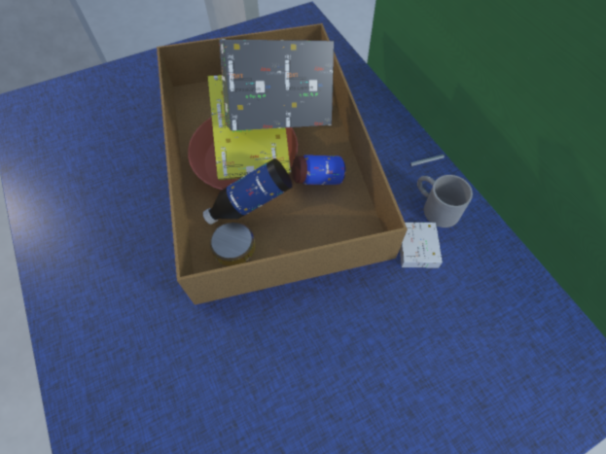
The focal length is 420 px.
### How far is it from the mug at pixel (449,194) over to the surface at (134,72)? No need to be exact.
Going straight from the mug at pixel (449,194) to the surface at (134,72) covers 862 millimetres.

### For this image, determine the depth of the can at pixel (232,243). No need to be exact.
The distance from the camera to the can at pixel (232,243) is 816 millimetres.

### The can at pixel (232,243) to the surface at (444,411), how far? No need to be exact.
As the crow flies, the can at pixel (232,243) to the surface at (444,411) is 478 millimetres.

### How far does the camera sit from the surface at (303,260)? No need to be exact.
The surface at (303,260) lies at roughly 738 millimetres from the camera.

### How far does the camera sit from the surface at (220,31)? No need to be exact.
Measured from the camera, the surface at (220,31) is 1193 millimetres away.

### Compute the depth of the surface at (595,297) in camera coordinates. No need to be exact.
Measured from the camera, the surface at (595,297) is 1051 millimetres away.

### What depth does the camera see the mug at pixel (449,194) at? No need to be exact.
The range from the camera to the mug at pixel (449,194) is 886 millimetres.

